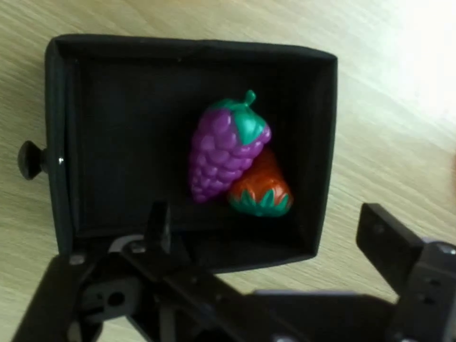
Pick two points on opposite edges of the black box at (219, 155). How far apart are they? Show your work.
Real span ~ 17.2 cm
Endpoints: (47, 141), (330, 164)
Apparent span = sqrt((330 - 47)**2 + (164 - 141)**2) = 284 px
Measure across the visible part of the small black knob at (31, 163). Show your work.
Real span ~ 2.2 cm
Endpoints: (31, 141), (32, 178)
Apparent span = sqrt((32 - 31)**2 + (178 - 141)**2) = 37 px
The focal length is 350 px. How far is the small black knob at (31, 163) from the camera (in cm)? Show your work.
Depth = focal length * real span / apparent span = 350 * 2.2 / 37 = 20.8 cm
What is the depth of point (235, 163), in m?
0.225
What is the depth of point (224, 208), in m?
0.276
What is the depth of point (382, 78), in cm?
29.1
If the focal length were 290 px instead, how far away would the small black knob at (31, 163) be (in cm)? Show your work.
Depth = focal length * real span / apparent span = 290 * 2.2 / 37 = 17.2 cm
